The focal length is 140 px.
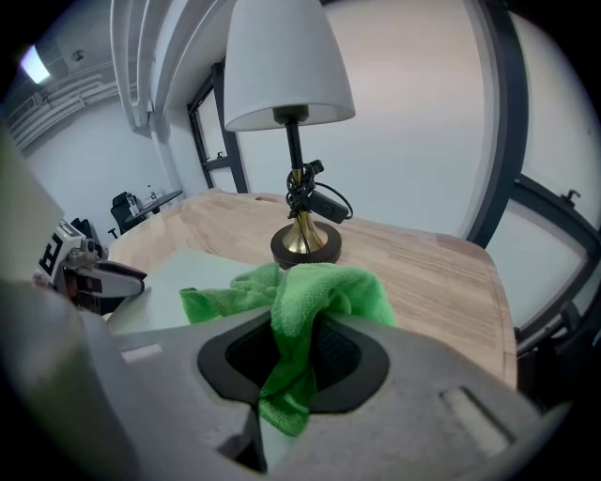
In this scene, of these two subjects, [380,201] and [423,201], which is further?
[380,201]

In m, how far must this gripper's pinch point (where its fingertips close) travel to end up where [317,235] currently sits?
0.148

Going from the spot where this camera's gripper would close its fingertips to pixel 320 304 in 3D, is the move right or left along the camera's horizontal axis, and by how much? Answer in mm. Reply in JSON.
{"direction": "right", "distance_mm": 21}

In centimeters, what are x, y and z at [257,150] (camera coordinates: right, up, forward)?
(-30.1, 66.9, 95.7)

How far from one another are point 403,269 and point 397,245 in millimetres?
62

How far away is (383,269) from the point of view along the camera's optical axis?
20.4 cm

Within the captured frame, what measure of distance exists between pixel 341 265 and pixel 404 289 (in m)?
0.102

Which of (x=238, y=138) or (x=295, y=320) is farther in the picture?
(x=238, y=138)

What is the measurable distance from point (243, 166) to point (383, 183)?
45.19 inches

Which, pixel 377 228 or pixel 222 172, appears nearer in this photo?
pixel 377 228

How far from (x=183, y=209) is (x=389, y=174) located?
0.992 m

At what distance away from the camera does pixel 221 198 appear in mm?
632

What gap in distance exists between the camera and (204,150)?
151.9cm

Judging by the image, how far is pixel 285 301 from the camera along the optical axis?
7.9 centimetres

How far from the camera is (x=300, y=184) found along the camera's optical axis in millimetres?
187

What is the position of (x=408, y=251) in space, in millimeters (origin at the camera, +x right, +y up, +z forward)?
(209, -23, 225)

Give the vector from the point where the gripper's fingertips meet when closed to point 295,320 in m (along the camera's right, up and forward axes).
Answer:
(0.006, 0.008, -0.035)

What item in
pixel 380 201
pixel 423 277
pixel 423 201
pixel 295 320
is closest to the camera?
pixel 295 320

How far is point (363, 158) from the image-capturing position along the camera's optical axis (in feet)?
1.814

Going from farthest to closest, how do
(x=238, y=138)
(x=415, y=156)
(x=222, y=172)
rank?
(x=222, y=172)
(x=238, y=138)
(x=415, y=156)

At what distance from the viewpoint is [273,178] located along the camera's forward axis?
1014 mm

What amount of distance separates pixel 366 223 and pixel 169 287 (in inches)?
15.37

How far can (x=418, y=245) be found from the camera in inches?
9.16

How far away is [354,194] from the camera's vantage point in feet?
2.226

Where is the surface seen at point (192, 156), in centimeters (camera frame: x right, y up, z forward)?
(-141.2, 111.6, 150.3)

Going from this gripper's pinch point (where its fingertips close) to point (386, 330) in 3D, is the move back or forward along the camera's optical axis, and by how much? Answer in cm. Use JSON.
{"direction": "back", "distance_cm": 4.8}

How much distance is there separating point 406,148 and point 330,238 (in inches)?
21.36
